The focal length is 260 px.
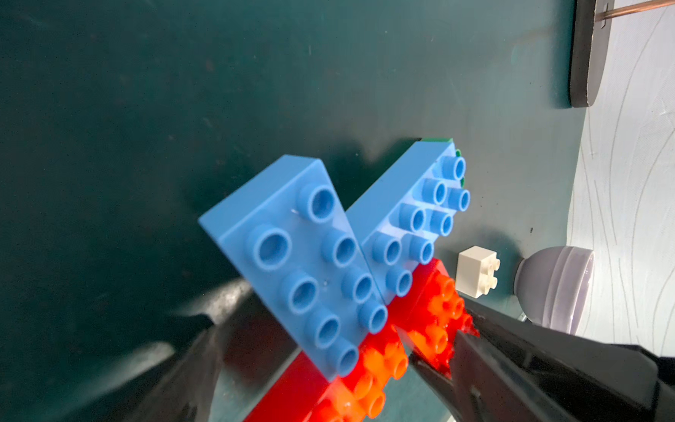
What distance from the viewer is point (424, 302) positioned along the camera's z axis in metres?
0.102

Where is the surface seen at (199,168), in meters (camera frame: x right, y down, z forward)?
(-0.045, -0.013, 0.083)

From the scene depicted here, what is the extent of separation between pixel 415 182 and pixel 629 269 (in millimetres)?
679

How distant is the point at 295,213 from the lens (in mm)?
63

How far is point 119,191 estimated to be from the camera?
0.233 feet

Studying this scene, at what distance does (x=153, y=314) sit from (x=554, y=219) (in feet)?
1.862

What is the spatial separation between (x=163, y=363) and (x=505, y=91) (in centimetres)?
29.0

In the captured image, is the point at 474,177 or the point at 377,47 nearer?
the point at 377,47

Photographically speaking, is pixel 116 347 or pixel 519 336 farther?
pixel 519 336

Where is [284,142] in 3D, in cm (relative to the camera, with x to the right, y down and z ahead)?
(-2.1, -2.5, 10.0)

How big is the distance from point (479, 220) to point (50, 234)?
266mm

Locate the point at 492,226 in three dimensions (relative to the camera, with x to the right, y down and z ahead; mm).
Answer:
(157, 14, 259)

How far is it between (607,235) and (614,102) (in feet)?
0.785

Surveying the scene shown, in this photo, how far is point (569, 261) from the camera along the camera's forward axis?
30.2cm

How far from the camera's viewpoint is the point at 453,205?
4.57 inches

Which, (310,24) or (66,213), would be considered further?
(310,24)

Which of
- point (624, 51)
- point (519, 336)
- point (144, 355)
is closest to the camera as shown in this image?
point (144, 355)

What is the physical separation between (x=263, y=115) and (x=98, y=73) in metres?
0.044

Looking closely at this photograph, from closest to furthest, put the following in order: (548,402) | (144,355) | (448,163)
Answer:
(548,402), (144,355), (448,163)

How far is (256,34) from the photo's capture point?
0.282 ft

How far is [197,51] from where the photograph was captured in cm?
7.6

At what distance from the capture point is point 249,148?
0.092 meters

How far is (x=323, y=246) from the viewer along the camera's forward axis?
7.0cm
